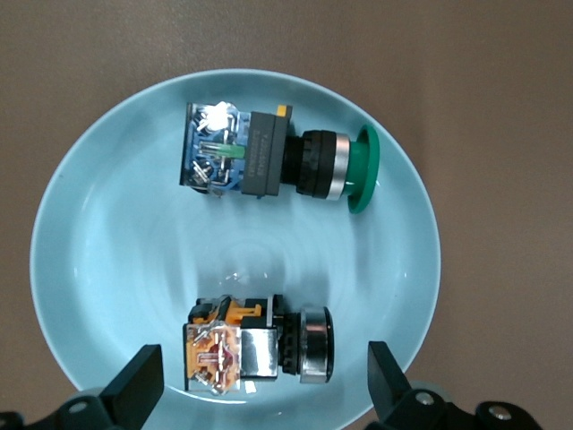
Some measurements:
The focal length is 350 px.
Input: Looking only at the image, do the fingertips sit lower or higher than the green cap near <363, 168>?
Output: lower
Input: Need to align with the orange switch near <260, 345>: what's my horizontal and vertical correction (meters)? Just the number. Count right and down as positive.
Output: [-0.003, -0.007]
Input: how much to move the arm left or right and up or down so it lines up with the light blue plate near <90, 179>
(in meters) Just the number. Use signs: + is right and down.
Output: [-0.079, -0.080]
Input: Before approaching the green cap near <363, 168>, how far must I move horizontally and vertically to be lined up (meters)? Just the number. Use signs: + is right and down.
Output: [+0.041, -0.084]
